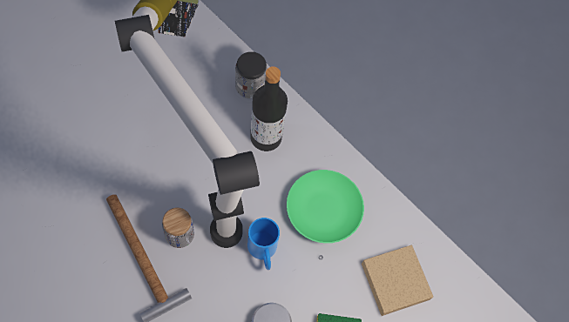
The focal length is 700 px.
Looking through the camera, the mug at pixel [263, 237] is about 1.58 m away.
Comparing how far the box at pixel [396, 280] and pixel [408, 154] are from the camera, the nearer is the box at pixel [396, 280].
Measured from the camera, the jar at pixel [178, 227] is 1.47 m away.
